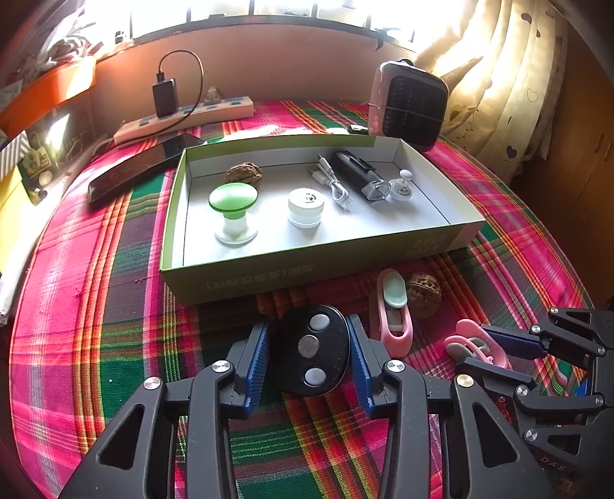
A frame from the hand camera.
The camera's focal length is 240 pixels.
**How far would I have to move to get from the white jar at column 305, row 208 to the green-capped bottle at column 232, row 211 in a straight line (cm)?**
5.1 cm.

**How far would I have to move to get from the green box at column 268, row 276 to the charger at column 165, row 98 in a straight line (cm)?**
37.9 cm.

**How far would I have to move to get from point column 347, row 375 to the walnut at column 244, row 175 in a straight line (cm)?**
16.0 cm.

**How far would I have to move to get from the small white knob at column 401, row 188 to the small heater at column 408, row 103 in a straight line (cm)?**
16.0 cm.

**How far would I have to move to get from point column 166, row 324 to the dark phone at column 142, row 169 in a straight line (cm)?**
19.1 cm.

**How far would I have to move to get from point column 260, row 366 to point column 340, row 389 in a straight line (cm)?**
4.8 cm.

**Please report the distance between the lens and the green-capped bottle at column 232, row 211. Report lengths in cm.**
13.7 cm.

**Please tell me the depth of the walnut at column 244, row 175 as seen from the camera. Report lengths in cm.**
17.5 cm.

